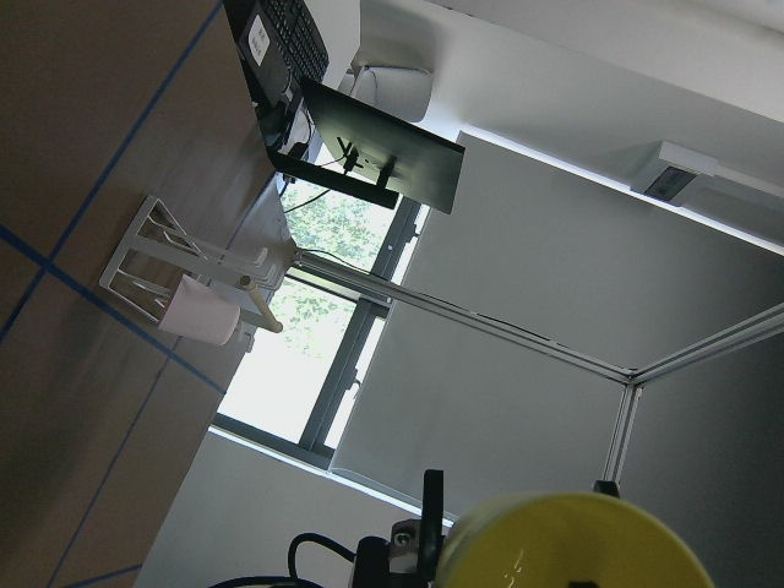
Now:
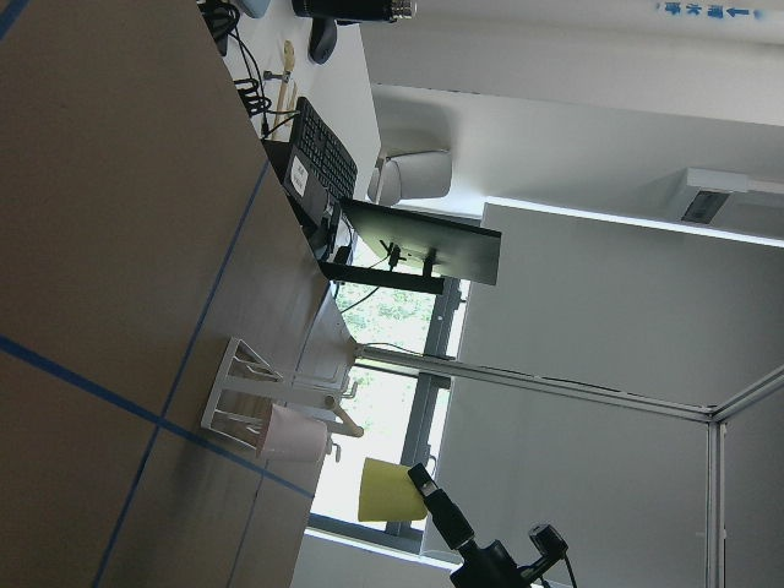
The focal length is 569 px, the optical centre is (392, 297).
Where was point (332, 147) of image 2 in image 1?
[304, 26]
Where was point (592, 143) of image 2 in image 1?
[576, 95]
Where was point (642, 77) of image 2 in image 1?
[641, 35]
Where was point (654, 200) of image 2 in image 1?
[624, 168]
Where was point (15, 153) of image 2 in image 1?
out of view
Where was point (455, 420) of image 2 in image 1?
[385, 349]
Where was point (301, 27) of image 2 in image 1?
out of view
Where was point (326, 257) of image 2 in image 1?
[278, 147]
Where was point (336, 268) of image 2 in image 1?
[286, 161]
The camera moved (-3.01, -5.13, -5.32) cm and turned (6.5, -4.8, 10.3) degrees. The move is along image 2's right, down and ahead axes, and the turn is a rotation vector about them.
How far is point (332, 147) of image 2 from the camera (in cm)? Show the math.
In image 1: (304, 26)
Lens distortion: small
With the camera's turn undone = (304, 26) rotated by (-6.5, 4.8, -10.3) degrees = (316, 118)
Shift in y = 118 - 147 = -29 px
Pixels from centre = 118 - 297 = -179 px
Depth = (focal length * move down - pixels from centre * move ahead) / shift = (569 * (-5.13) - (-179) * (-5.32)) / (-29) = (-2918.97 - 952.28) / (-29) = -3871.25 / (-29) = 133.5 cm
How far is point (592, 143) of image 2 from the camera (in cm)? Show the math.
In image 1: (576, 95)
Lens distortion: small
With the camera's turn undone = (576, 95) rotated by (-6.5, 4.8, -10.3) degrees = (589, 127)
Shift in y = 127 - 143 = -16 px
Pixels from centre = 127 - 297 = -170 px
Depth = (focal length * move down - pixels from centre * move ahead) / shift = (569 * (-5.13) - (-170) * (-5.32)) / (-16) = (-2918.97 - 904.4) / (-16) = -3823.37 / (-16) = 239.0 cm
